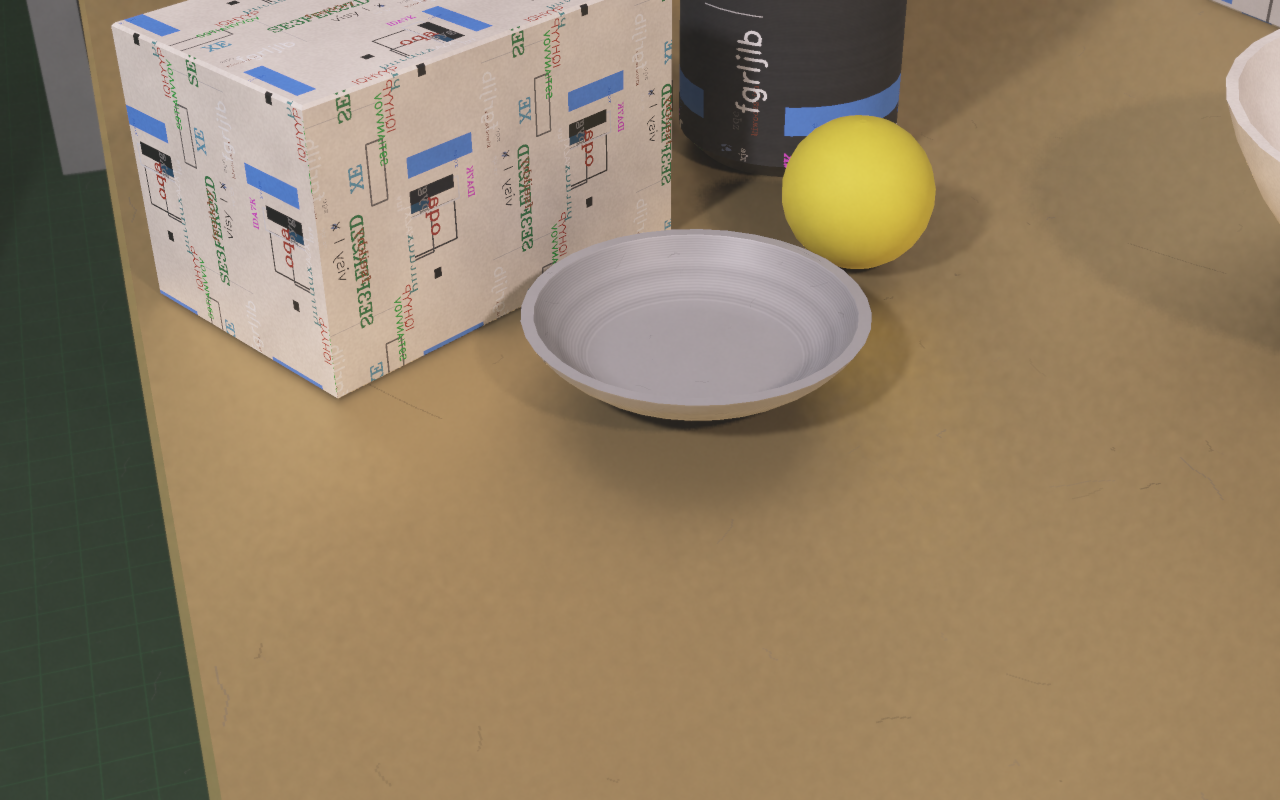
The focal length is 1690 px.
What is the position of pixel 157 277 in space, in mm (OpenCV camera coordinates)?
(-127, -32, 446)

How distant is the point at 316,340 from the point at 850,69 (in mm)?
176

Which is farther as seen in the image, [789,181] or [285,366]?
[789,181]

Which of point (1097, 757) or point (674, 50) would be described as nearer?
point (1097, 757)

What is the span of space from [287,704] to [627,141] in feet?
0.614

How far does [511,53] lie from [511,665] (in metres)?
0.151

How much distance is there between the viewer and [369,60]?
1.237ft

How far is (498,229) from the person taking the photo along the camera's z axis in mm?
414

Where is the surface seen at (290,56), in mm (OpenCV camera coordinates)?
(-78, -77, 379)

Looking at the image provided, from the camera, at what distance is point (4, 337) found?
1.938 m

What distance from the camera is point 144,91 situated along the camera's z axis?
400mm

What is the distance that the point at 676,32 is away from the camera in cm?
59.3

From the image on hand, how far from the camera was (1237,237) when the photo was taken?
462 mm

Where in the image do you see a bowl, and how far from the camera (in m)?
(696, 322), 0.417 m

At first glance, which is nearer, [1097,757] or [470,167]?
[1097,757]

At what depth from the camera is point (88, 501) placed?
1672mm

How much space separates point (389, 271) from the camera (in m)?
0.392

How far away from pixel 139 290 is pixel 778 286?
16.6 cm

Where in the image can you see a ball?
[858,191]
